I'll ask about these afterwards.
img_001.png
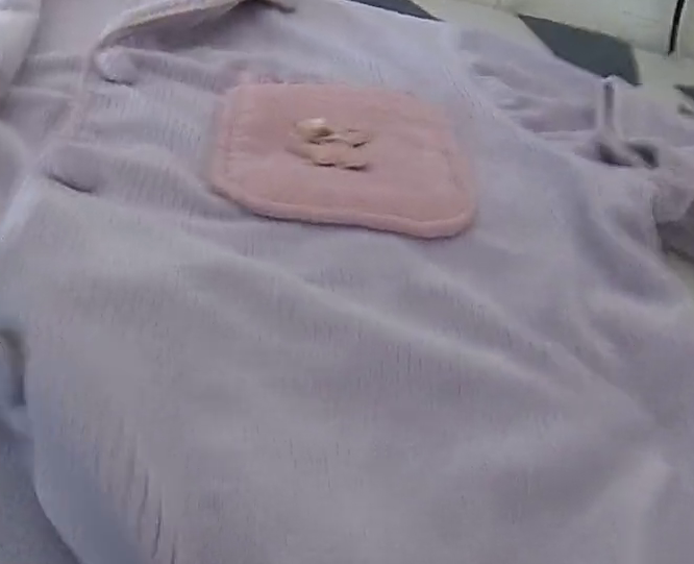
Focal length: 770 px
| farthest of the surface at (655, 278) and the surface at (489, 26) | the surface at (489, 26) |
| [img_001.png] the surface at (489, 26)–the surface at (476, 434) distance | 421 mm |
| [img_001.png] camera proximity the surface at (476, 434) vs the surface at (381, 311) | the surface at (476, 434) |
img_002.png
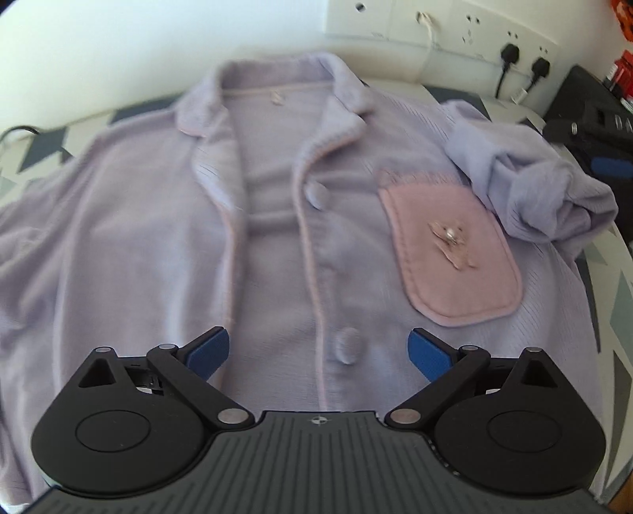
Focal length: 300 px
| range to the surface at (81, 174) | 219 mm |
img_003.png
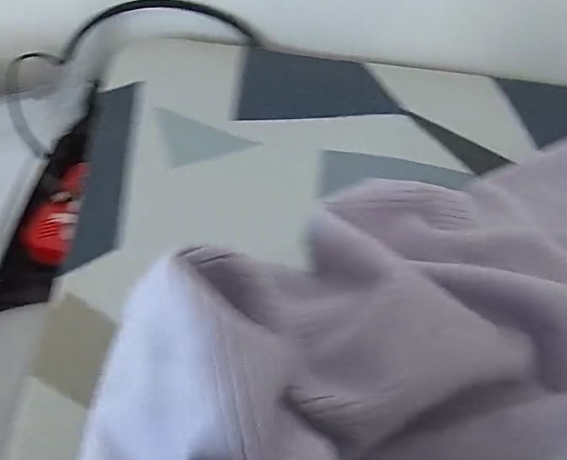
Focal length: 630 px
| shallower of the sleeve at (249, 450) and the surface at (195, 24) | the sleeve at (249, 450) |
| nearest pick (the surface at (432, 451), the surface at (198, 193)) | the surface at (432, 451) |
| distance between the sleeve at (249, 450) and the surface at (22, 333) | 184 mm |
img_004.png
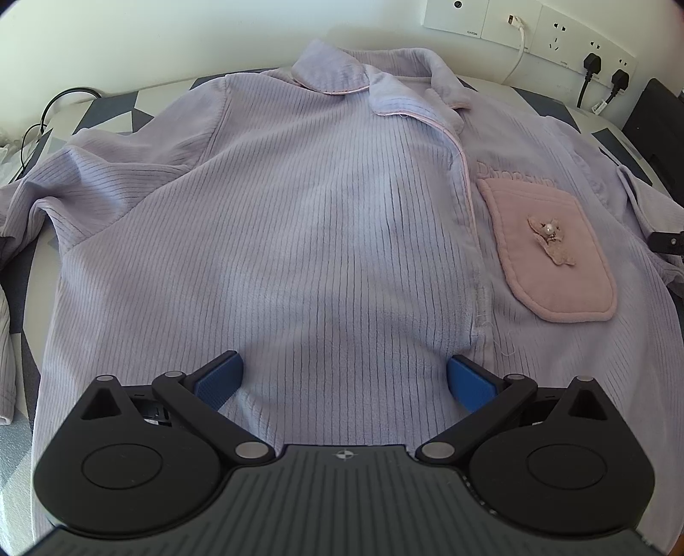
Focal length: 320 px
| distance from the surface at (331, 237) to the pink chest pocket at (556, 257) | 150 mm |
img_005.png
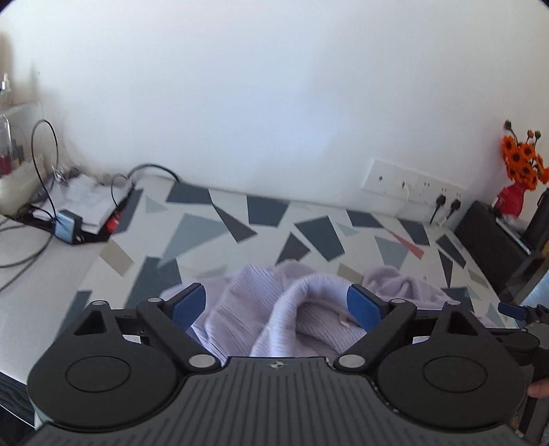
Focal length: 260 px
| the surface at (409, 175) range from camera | 659 mm |
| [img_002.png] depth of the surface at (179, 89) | 316 mm |
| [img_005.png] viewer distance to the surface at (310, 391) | 51 mm |
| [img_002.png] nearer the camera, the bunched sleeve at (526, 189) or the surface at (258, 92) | the bunched sleeve at (526, 189) |
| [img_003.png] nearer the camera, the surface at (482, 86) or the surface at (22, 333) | the surface at (22, 333) |
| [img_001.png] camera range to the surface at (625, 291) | 295 mm |
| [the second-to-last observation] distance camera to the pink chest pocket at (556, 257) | 179 mm |
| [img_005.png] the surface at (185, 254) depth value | 435 mm |
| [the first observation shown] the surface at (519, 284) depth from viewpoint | 290 mm |
